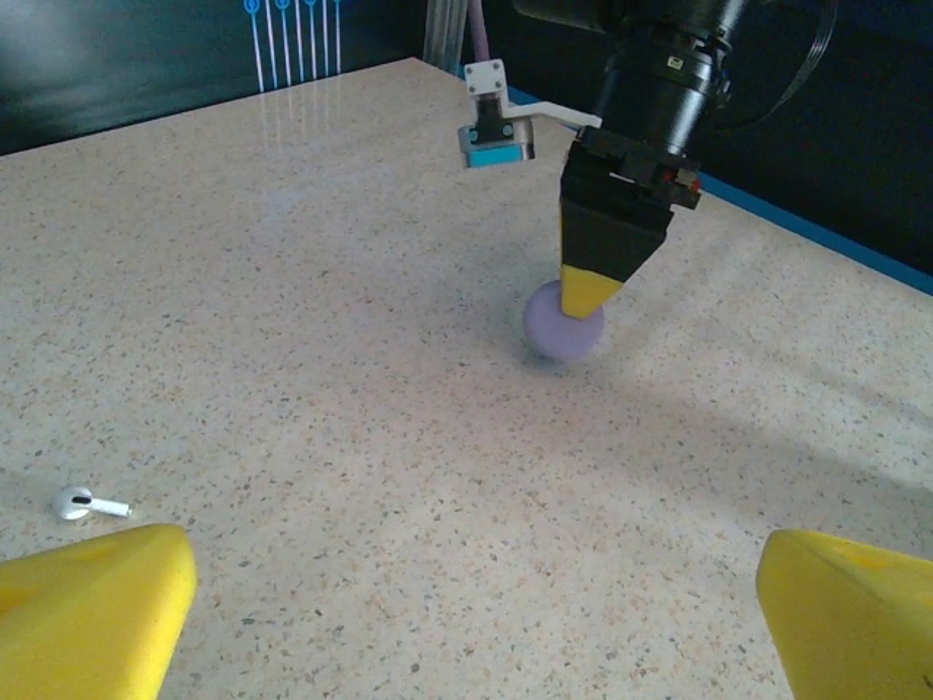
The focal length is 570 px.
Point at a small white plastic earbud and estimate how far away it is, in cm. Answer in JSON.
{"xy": [73, 503], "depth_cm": 25.7}
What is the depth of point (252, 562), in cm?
26.1
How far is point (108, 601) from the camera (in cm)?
7.0
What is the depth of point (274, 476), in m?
0.29
